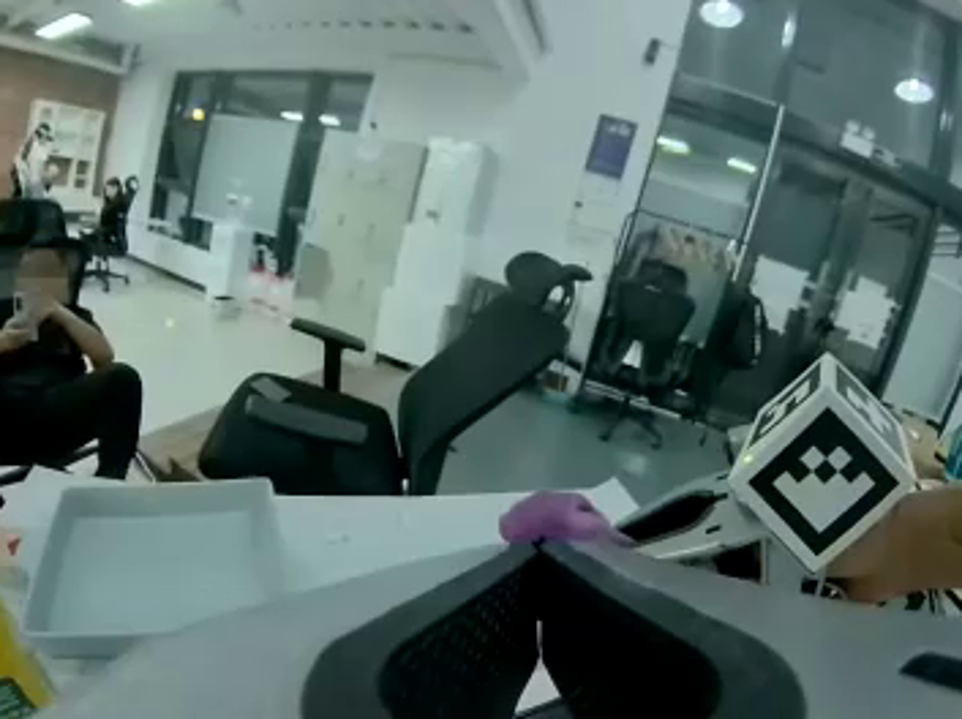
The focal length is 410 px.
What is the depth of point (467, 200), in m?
2.80
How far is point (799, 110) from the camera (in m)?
2.74
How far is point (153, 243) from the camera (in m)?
3.90
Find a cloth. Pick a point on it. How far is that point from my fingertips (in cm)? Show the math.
Where the fingertips would meet: pixel (555, 530), depth ~ 11.0 cm
Cloth: pixel (560, 516), depth ~ 25.7 cm
Ahead = object depth - fingertip depth = 25.7 - 11.0 = 14.7 cm
Right of the fingertips ~ 1.3 cm
Down from the fingertips ~ 6.2 cm
Straight-line distance = sqrt(ahead**2 + right**2 + down**2) = sqrt(14.7**2 + 1.3**2 + 6.2**2) = 16.0 cm
